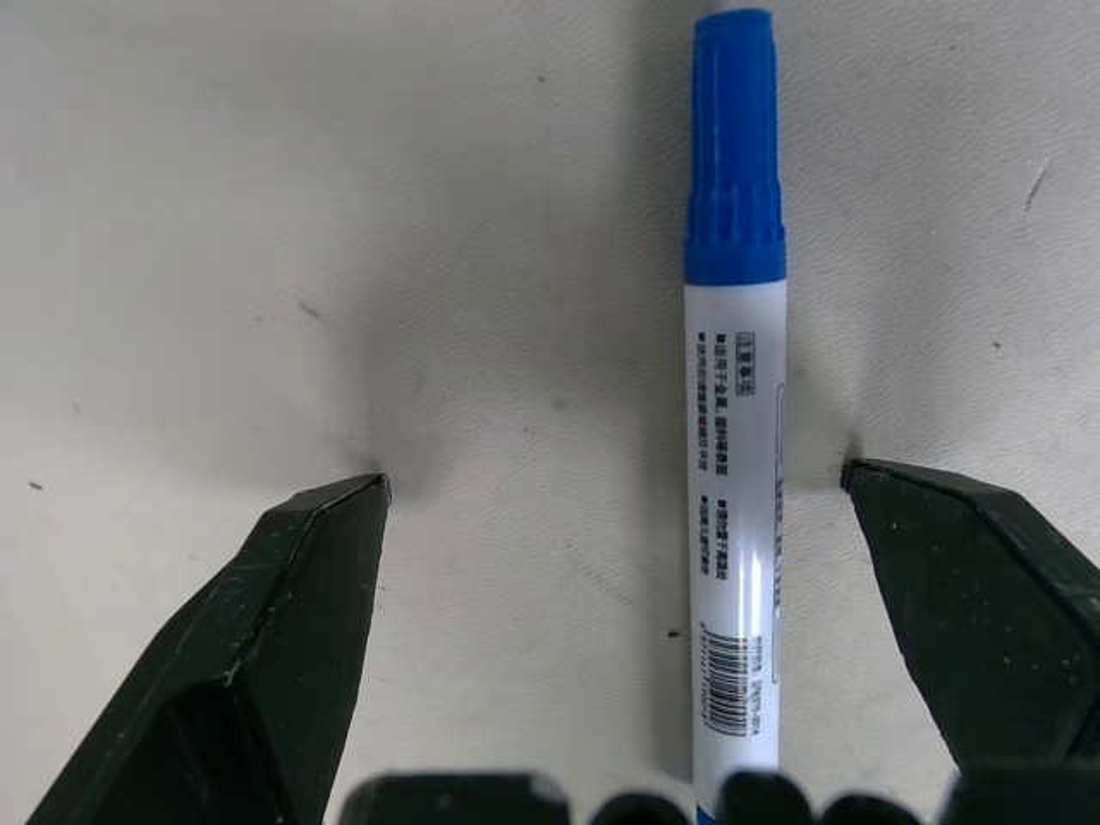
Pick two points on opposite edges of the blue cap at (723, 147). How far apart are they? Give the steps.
Real size ≈ 1.0 cm
Edges: (693, 147), (777, 147)
Apparent size = 777 − 693 = 84 px
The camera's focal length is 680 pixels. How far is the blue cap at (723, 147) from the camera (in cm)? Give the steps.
Depth = focal length × real size / apparent size = 680 × 1.0 / 84 = 8.1 cm
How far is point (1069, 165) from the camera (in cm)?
8.9
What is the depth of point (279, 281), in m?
0.101
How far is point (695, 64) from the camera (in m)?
0.084
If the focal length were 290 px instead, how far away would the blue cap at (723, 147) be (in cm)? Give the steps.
Depth = focal length × real size / apparent size = 290 × 1.0 / 84 = 3.5 cm
